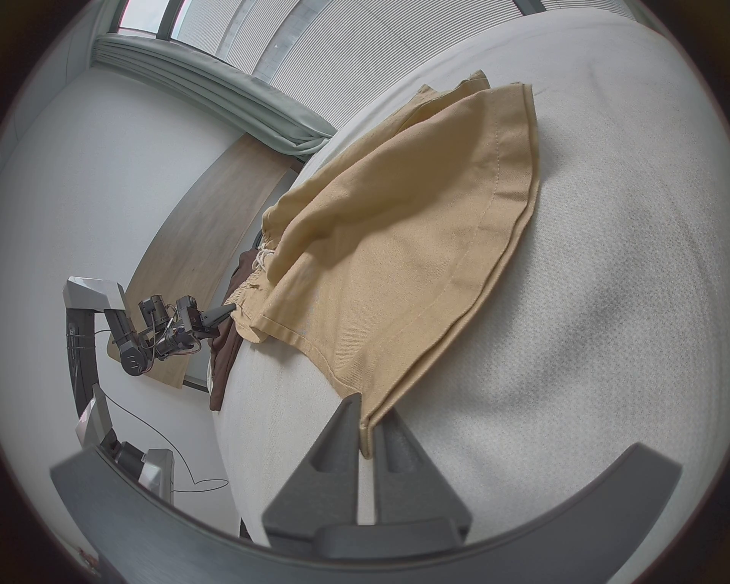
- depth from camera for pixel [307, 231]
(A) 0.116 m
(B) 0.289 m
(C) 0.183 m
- (C) 0.183 m
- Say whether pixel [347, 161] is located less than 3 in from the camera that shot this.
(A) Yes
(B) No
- (B) No
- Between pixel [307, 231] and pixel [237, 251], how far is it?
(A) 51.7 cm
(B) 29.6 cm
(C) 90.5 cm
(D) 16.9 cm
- (C) 90.5 cm
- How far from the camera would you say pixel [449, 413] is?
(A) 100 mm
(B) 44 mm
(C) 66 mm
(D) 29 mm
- (C) 66 mm
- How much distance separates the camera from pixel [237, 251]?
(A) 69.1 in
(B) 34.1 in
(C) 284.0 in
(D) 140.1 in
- (B) 34.1 in
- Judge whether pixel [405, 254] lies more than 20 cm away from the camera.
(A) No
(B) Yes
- (A) No
